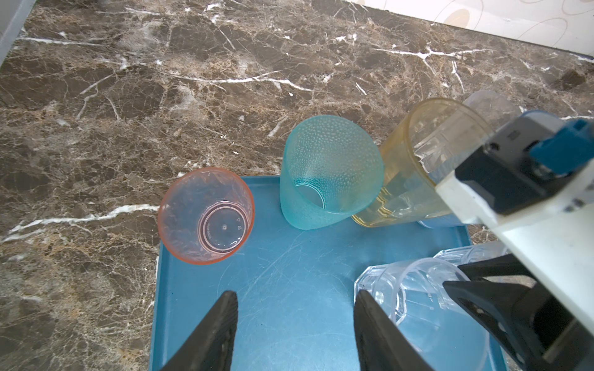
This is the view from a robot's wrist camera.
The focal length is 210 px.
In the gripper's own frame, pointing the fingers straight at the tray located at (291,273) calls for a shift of 1 millimetre left and 102 millimetres down.
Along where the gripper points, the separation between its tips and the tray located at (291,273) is 109 millimetres.
